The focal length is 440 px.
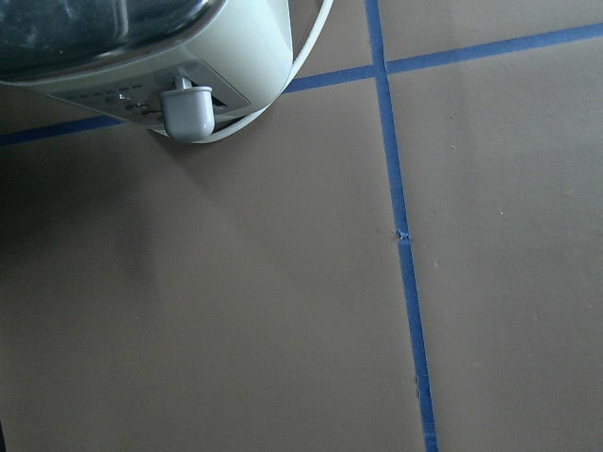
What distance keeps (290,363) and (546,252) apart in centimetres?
22.2

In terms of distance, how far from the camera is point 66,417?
15.68 inches

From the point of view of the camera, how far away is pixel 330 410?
367mm

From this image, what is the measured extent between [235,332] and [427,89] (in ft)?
0.831

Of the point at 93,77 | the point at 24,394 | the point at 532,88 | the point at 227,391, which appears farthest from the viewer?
the point at 24,394

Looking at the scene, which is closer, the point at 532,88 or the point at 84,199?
the point at 532,88

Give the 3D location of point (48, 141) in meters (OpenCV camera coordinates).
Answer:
(-0.224, -0.077, 0.386)

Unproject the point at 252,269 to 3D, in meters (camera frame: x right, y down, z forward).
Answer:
(-0.041, 0.035, 0.369)

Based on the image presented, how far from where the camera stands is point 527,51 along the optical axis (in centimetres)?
33.2

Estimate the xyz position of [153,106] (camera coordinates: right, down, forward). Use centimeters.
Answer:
(-9.1, -7.4, 26.7)

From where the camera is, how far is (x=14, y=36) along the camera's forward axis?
0.194m

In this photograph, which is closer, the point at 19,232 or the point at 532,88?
the point at 532,88

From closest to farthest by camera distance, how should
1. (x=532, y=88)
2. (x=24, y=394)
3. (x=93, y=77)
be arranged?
(x=93, y=77), (x=532, y=88), (x=24, y=394)

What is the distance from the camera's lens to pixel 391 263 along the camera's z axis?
1.162ft

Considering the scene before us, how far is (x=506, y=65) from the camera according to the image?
0.334 metres

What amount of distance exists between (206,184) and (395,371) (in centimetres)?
22.0

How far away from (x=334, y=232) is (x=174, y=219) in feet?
0.448

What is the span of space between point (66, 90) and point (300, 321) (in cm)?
23.9

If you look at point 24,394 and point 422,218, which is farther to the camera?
point 24,394

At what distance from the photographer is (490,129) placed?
33.8cm

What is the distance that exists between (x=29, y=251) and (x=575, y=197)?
1.508 feet

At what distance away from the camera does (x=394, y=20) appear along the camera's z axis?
1.125 feet

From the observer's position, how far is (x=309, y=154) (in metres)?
0.358
